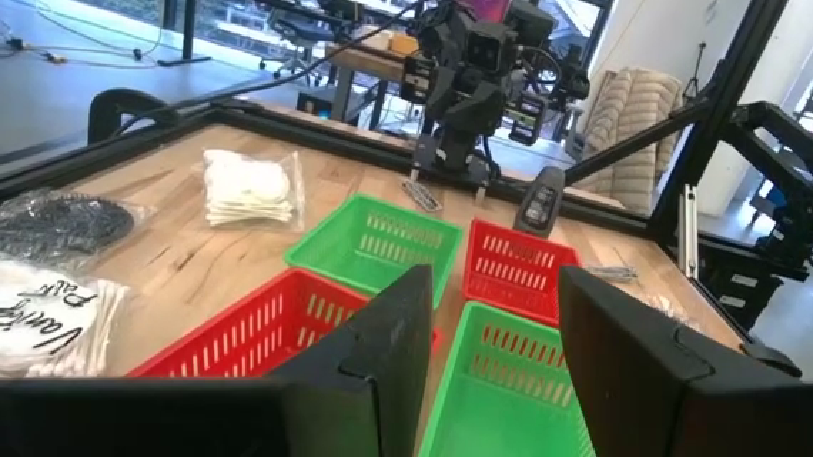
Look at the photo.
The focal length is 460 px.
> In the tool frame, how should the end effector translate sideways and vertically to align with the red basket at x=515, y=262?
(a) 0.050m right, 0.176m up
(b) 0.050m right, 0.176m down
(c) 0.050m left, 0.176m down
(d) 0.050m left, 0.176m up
(b) 0.050m right, 0.176m down
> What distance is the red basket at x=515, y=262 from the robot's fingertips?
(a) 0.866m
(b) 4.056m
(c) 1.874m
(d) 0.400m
(d) 0.400m
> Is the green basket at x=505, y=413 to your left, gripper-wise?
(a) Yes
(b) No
(b) No
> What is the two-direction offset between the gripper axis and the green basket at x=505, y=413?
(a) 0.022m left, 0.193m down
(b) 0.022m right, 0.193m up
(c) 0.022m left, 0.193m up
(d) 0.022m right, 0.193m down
(d) 0.022m right, 0.193m down
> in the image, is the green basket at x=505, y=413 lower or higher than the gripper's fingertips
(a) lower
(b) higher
(a) lower
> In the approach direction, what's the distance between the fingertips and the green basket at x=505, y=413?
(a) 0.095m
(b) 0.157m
(b) 0.157m
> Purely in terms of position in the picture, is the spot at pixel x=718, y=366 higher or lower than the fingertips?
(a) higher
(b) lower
(b) lower
